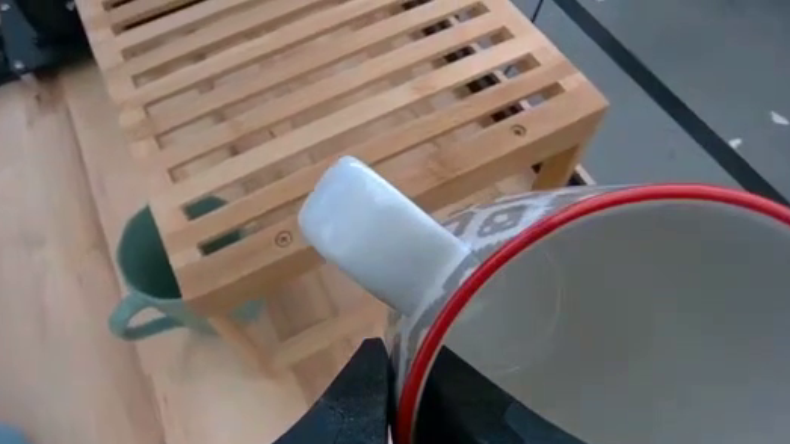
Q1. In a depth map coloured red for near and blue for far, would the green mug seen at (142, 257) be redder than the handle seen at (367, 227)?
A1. no

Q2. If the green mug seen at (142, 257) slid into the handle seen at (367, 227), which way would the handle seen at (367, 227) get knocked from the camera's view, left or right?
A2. right

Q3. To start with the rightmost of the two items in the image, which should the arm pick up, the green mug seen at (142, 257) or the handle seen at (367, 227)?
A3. the handle

